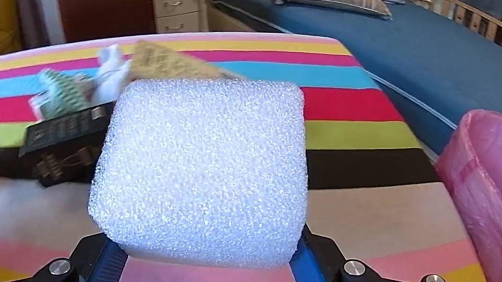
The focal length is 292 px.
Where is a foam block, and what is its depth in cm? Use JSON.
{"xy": [201, 172], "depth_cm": 8.5}
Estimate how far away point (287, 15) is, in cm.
114.6
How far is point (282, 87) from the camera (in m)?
0.101
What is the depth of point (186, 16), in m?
1.617
